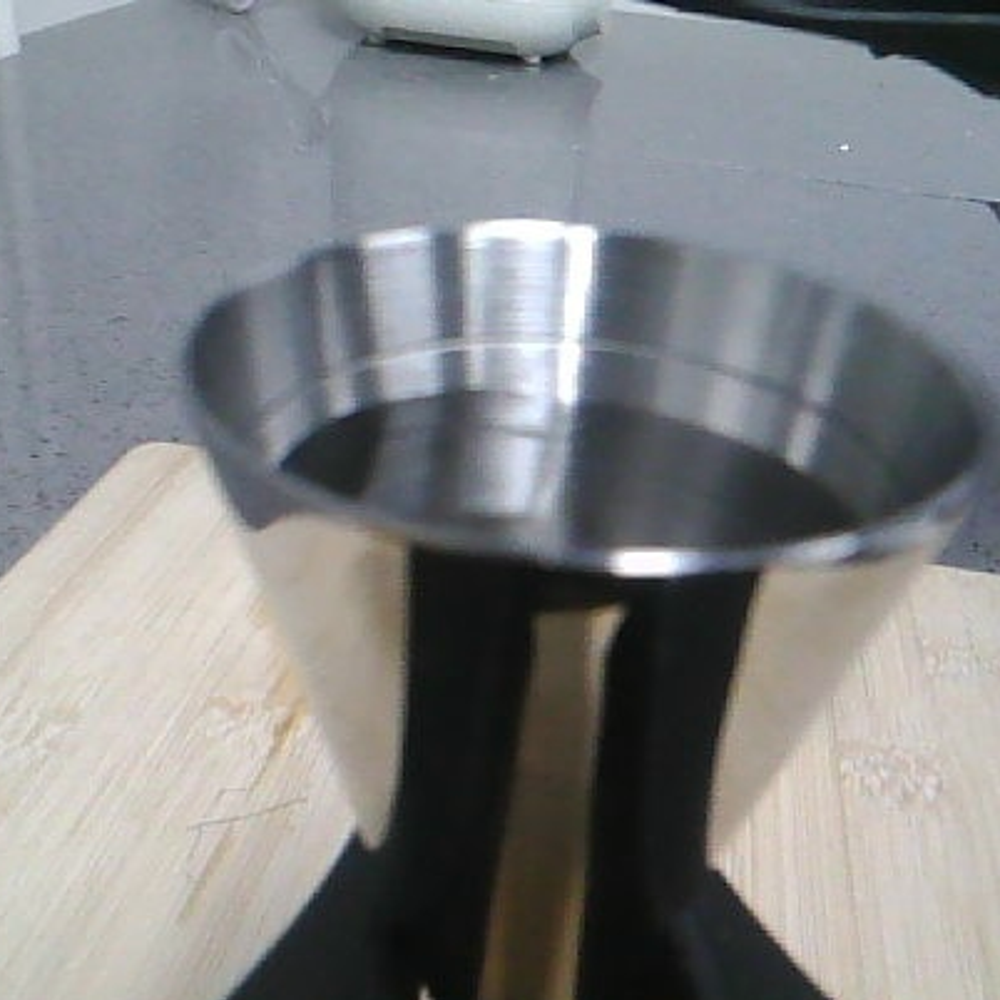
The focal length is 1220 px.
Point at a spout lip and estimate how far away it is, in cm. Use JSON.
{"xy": [322, 342], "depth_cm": 8.7}
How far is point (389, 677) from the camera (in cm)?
6.5
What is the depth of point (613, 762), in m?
0.066
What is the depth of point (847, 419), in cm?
8.8
